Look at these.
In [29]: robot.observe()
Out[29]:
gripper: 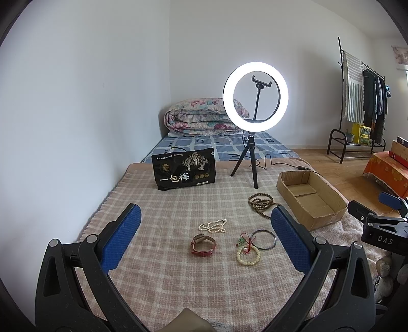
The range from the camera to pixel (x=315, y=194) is 48.8 centimetres.
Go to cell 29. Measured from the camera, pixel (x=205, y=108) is 126.7 centimetres away.
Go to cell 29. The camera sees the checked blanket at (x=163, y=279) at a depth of 26.4 centimetres.
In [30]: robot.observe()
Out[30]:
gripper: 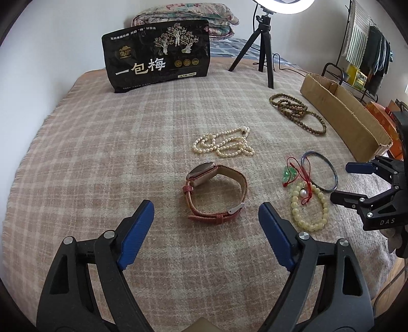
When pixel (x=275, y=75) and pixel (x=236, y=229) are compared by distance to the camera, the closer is pixel (x=236, y=229).
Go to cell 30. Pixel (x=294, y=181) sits 16.5 centimetres from the camera.
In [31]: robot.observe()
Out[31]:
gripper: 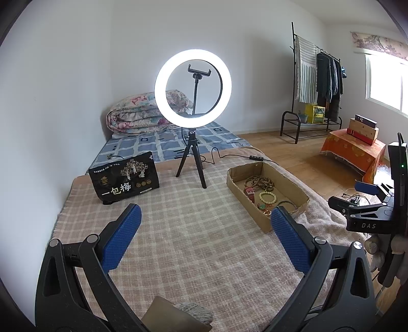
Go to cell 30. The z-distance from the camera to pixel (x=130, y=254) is 6.6 centimetres.
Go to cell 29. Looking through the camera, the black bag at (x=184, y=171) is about 59.0 centimetres away.
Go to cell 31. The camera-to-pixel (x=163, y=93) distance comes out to 40.3 centimetres.
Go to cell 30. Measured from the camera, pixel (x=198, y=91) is 28.8 centimetres away.
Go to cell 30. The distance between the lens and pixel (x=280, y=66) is 50.3 centimetres.
